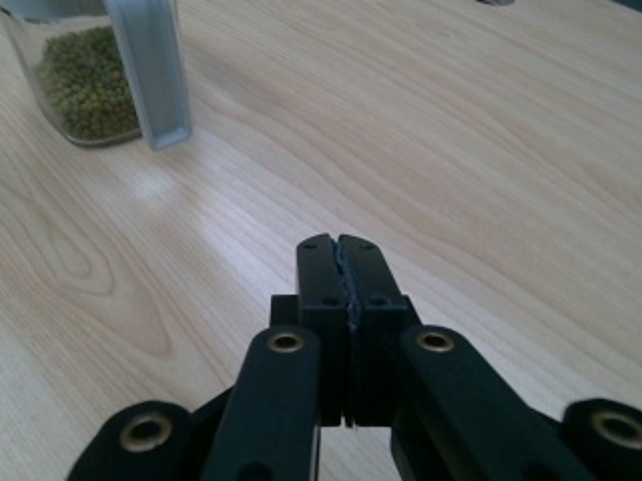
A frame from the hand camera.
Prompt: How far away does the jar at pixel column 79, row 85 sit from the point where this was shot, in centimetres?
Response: 19.3 cm

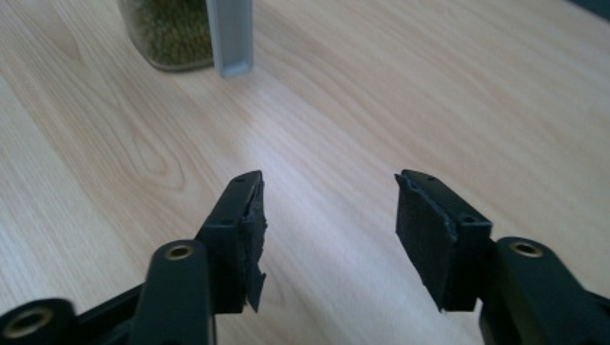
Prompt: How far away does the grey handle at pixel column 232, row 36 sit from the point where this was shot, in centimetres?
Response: 16.2 cm

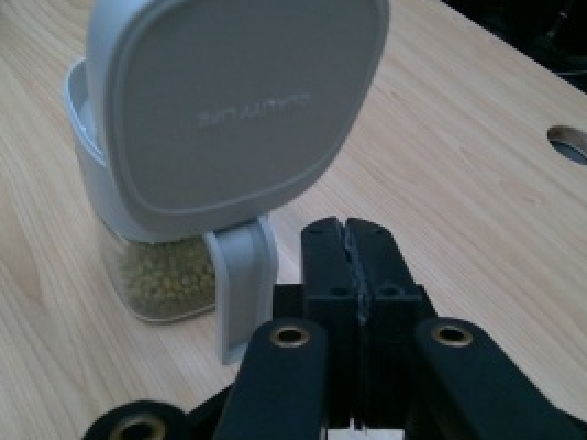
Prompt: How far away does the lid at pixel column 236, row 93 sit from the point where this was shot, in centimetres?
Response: 11.6 cm

